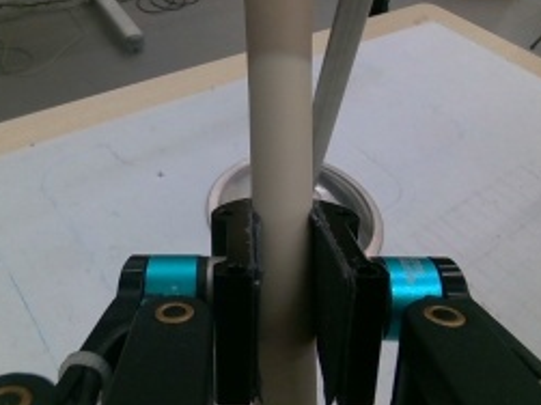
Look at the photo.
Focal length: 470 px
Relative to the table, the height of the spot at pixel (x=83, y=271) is 0.0 inches.
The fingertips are 7.8 inches off the table.
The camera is 11.2 inches above the table.
